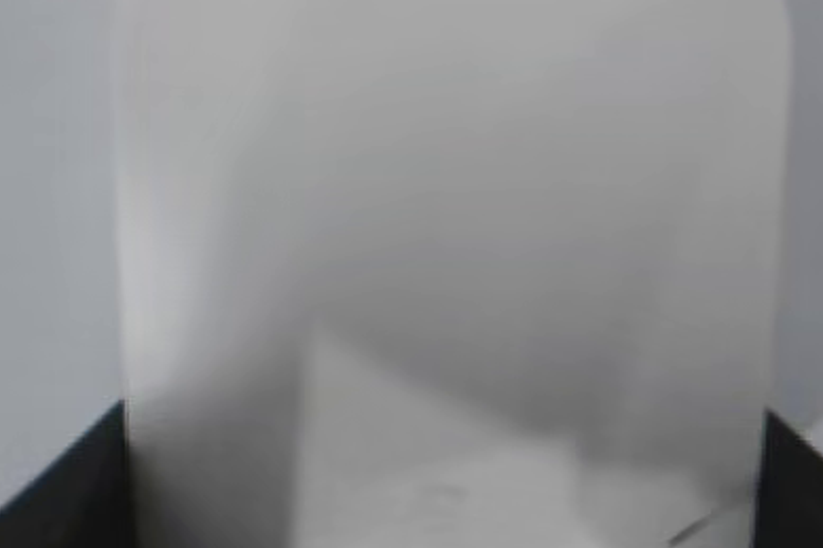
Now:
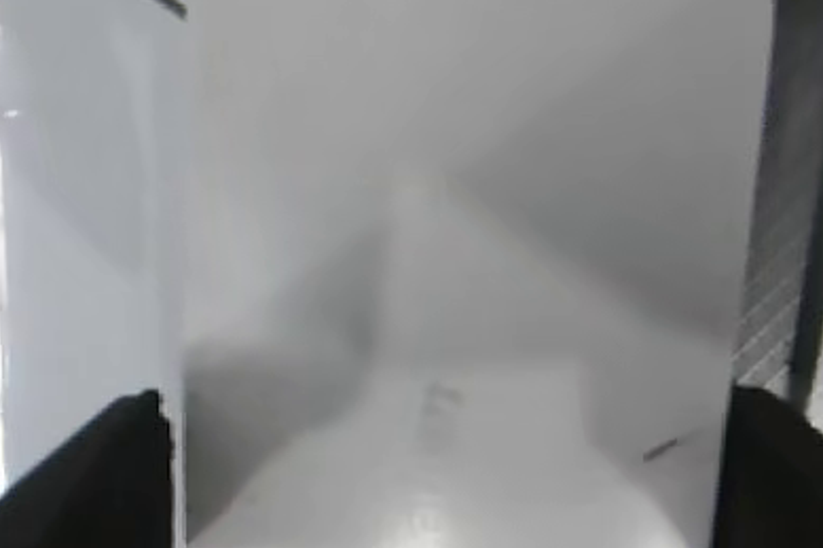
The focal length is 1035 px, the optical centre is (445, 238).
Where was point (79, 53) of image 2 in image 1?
out of view
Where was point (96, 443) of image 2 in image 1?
on the gripper
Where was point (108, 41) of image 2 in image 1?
out of view
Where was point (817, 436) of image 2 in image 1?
on the gripper
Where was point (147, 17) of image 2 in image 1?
out of view
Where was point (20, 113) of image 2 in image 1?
out of view
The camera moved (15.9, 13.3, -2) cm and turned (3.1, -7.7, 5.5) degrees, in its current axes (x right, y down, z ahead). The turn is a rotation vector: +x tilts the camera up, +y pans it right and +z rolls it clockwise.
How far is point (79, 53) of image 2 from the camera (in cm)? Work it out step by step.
Same point in image 1: out of view, so can't triangulate
Estimated depth ~ 15.1 cm
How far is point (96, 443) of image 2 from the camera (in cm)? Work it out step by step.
Same point in image 1: it moves with the camera, so can't triangulate
Estimated depth ~ 10.2 cm
